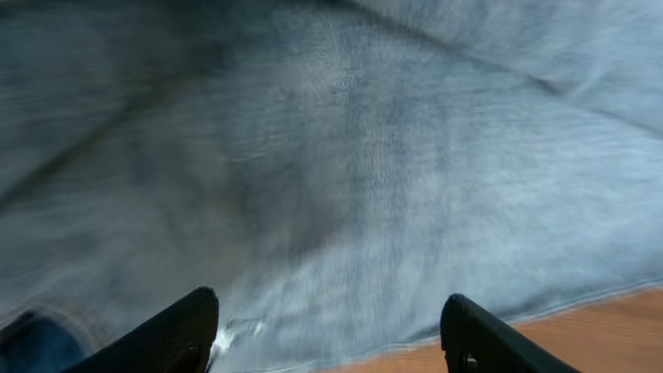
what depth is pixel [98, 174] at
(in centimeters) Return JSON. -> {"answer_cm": 12.4}
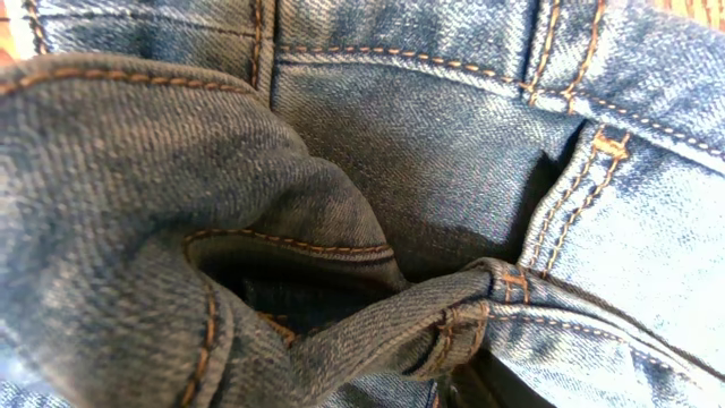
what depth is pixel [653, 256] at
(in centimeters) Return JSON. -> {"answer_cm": 10.0}
